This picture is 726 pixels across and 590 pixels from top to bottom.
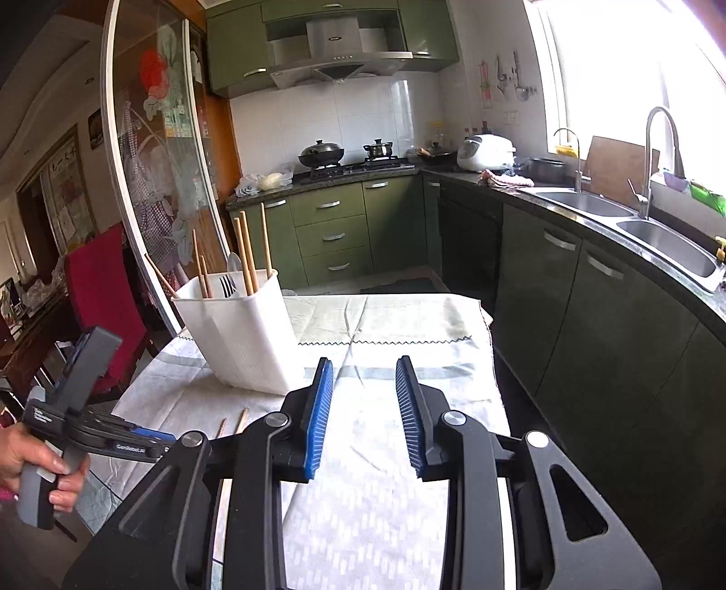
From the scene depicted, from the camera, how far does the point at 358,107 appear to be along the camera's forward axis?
1835mm

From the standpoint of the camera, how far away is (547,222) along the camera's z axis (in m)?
0.685

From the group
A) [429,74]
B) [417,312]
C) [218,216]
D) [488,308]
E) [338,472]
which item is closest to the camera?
[338,472]

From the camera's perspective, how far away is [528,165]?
109.1cm

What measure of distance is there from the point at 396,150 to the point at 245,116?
126.3 cm

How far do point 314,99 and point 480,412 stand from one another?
7.522 feet

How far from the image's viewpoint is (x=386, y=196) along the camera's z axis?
5.590ft

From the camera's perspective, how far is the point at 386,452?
0.854 feet

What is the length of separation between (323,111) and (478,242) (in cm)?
160.1

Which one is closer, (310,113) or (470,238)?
(470,238)

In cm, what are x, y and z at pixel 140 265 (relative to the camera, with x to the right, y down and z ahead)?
(-75.0, -11.7, 73.1)

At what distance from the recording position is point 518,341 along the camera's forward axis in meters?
0.986

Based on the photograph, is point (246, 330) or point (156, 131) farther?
point (156, 131)

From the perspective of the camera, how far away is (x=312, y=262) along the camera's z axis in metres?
1.883

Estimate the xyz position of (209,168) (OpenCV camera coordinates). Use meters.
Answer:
(-0.909, -0.791, 1.370)

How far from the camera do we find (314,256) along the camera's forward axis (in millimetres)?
1857

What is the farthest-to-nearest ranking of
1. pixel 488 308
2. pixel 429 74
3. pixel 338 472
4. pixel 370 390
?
pixel 429 74, pixel 488 308, pixel 370 390, pixel 338 472

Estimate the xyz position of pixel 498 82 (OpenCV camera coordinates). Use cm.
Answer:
(87.7, -137.7, 121.0)

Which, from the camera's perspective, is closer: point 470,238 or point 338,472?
point 338,472

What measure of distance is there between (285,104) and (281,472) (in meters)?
2.359

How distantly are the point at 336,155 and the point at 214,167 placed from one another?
811 mm

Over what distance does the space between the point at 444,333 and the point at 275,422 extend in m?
0.369

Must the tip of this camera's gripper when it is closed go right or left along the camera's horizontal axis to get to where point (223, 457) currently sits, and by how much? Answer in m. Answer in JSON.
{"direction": "left", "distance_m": 0.039}

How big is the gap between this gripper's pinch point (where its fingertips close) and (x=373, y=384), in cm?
22.9

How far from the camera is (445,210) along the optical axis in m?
1.416

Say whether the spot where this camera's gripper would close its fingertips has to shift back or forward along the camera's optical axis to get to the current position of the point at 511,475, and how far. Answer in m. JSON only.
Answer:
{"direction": "back", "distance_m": 0.071}

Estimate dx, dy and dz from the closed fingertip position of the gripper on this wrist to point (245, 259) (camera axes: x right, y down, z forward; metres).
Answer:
(-0.107, -0.073, 0.110)
